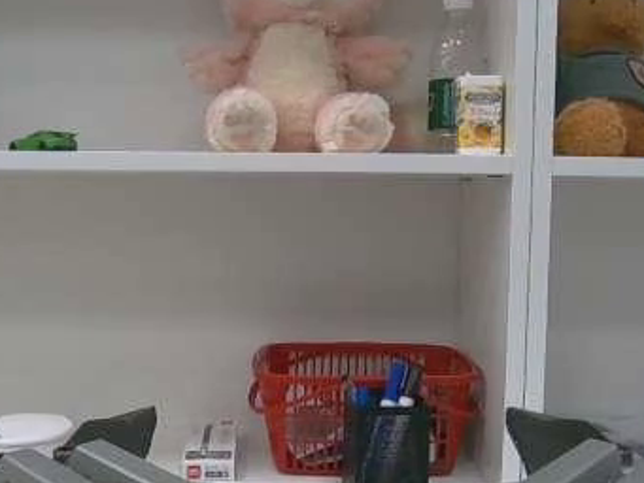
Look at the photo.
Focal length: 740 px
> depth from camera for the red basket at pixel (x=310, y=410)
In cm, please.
78.2 centimeters.
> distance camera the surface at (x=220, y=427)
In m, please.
0.896 meters.
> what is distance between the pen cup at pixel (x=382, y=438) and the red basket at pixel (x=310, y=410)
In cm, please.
11.2 centimeters.
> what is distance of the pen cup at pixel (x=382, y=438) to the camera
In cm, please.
69.4 centimeters.
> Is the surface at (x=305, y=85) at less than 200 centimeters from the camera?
Yes.
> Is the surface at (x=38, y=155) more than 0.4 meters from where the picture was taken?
Yes.
